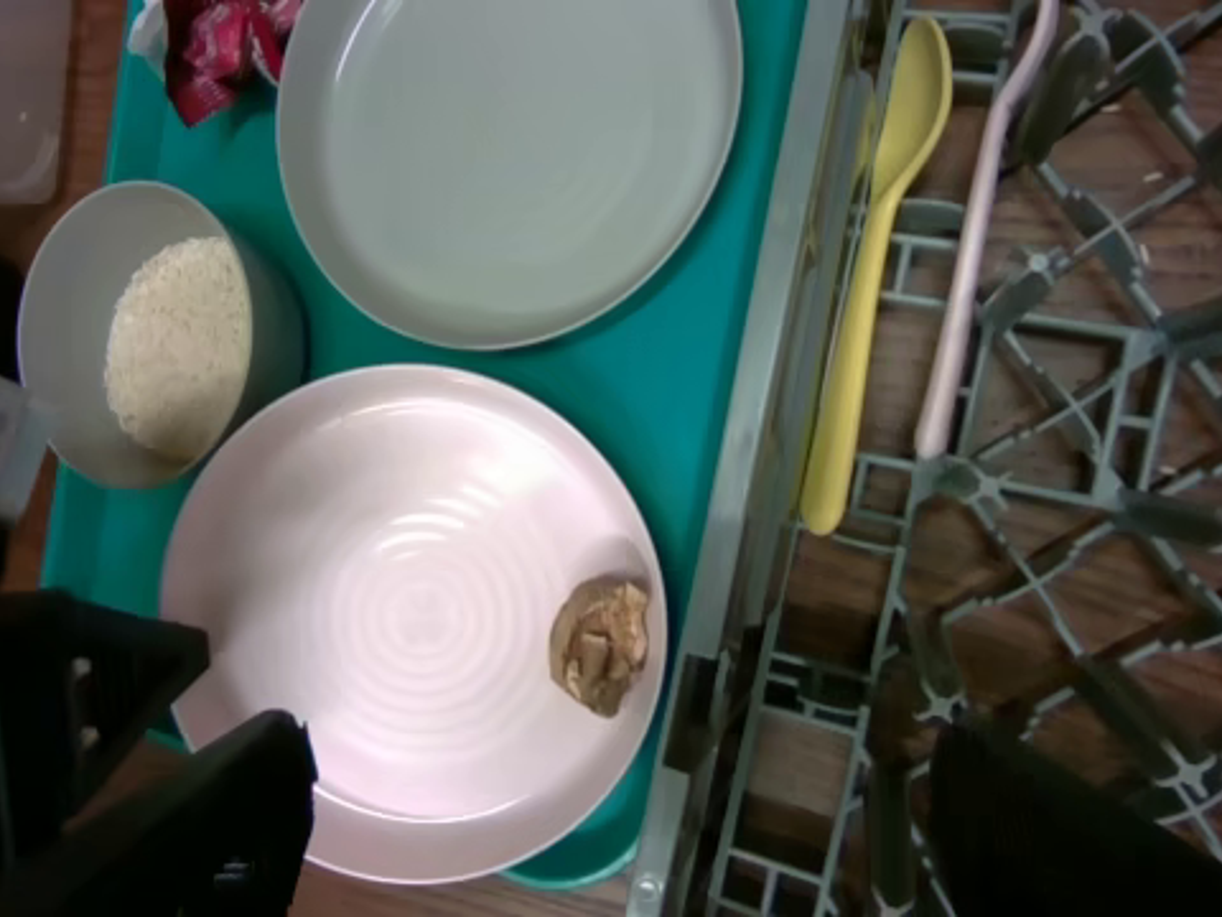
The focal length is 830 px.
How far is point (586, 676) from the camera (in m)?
0.287
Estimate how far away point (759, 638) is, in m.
0.271
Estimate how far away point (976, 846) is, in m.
0.084
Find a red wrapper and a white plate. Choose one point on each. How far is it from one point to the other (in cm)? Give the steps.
Red wrapper: pixel (215, 75), depth ≈ 32.4 cm
White plate: pixel (505, 128), depth ≈ 31.9 cm
Gap across the image ≈ 11.8 cm
Depth gap = 32.4 − 31.9 = 0.5 cm
Distance = √(gap across the image² + depth gap²) = √(11.8² + 0.5²) = 11.8 cm
